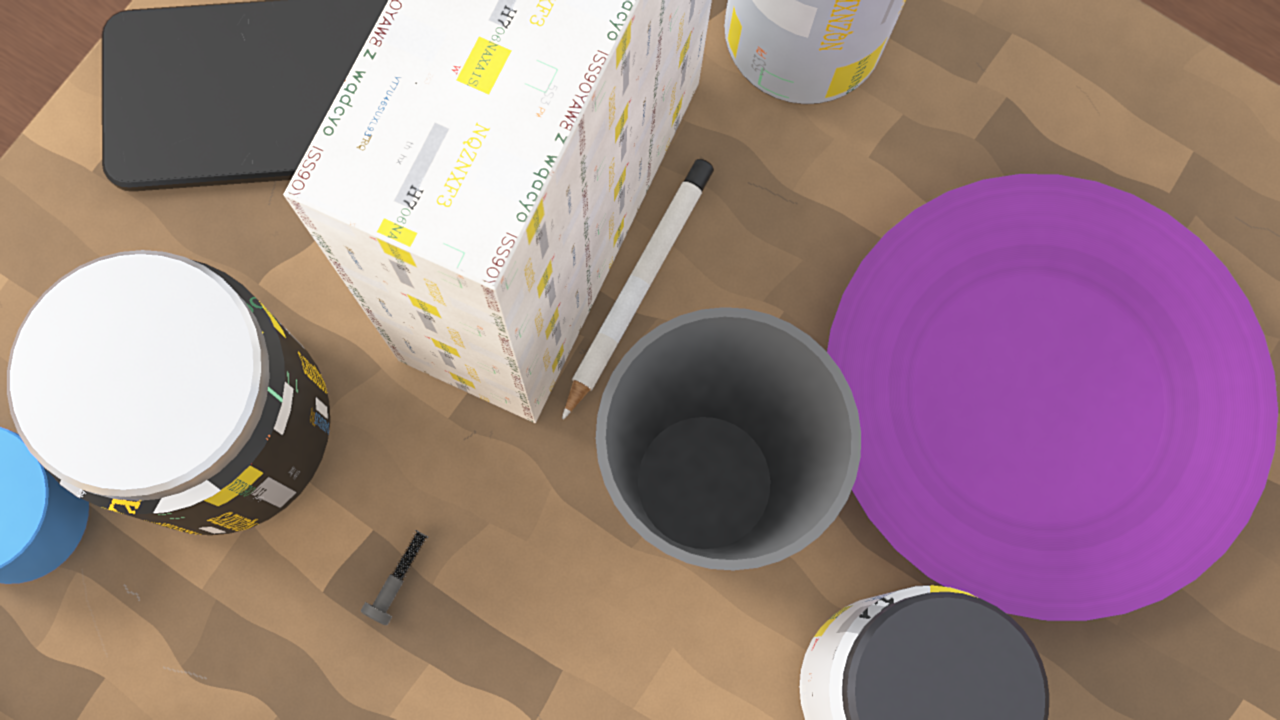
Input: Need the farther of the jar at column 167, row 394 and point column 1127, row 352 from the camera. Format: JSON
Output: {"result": "point column 1127, row 352"}
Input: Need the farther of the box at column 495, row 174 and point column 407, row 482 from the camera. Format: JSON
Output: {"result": "point column 407, row 482"}
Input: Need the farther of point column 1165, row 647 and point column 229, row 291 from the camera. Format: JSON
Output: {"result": "point column 1165, row 647"}
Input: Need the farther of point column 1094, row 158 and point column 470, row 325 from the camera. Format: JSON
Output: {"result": "point column 1094, row 158"}
